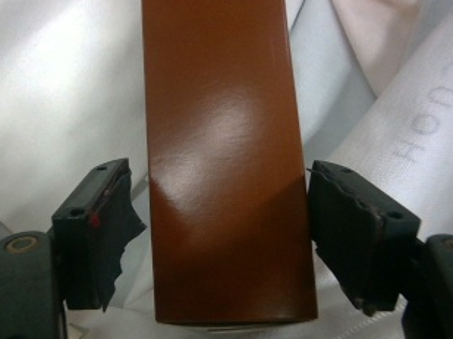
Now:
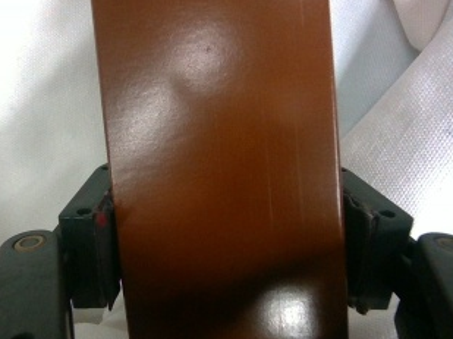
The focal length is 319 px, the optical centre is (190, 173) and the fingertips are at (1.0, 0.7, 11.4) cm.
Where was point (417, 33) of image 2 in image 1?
[378, 86]
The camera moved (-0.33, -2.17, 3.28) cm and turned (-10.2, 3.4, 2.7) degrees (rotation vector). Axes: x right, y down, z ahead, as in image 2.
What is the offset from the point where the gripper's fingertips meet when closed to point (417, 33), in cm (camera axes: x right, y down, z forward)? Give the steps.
Match in image 1: (378, 86)
Lens distortion: small
With the camera's turn undone = (378, 86) rotated by (10.2, -3.4, -2.7) degrees = (359, 16)
Disparity in x = 359 − 417 = -58 px
Pixels from centre = 359 − 190 = 169 px
Depth = (focal length × move right − pixels from centre × move ahead) / disparity = (319 × (-0.33) − 169 × 3.28) / (-58) = (-105.27 − 554.32) / (-58) = -659.59 / (-58) = 11.4 cm
Right of the camera = (x − centre x) × depth / focal length = (417 − 190) × 11.4 / 319 = 8.1 cm
Down from the camera = (y − centre y) × depth / focal length = (33 − 173) × 11.4 / 319 = -5.0 cm
From the fingertips = (right, down, depth) − fingertips = (8.1, -5.0, 11.4) − (1.0, 0.7, 11.4) = (7.1, -5.7, 0.0) cm
Between the fingers? no
